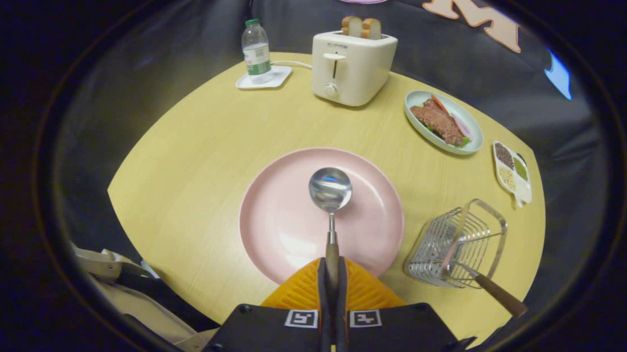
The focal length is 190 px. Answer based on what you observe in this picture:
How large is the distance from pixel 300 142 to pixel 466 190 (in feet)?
1.028

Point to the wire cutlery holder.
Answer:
(457, 242)

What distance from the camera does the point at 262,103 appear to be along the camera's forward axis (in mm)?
384

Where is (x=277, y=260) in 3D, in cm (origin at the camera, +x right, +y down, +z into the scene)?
(-4.7, 11.6, 20.3)

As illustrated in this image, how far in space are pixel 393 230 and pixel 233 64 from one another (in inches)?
38.86

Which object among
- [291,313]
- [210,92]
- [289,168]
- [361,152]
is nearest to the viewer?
[291,313]

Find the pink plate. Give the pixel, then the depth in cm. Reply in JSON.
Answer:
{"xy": [274, 214], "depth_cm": 23.9}

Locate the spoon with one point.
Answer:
(330, 190)

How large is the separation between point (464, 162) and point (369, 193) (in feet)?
0.752

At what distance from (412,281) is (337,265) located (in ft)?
0.524

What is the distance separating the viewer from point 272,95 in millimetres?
398

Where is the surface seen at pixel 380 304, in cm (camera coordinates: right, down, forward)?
(3.2, 7.5, 6.8)

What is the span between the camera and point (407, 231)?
8.95 inches

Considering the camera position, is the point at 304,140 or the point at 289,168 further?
the point at 304,140

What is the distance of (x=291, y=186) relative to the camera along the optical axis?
259 millimetres

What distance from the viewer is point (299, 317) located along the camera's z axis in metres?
0.057

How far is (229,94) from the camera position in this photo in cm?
42.0

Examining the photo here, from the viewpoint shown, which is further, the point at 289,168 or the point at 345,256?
the point at 289,168

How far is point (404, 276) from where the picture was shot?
193mm

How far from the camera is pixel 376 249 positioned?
20.5cm
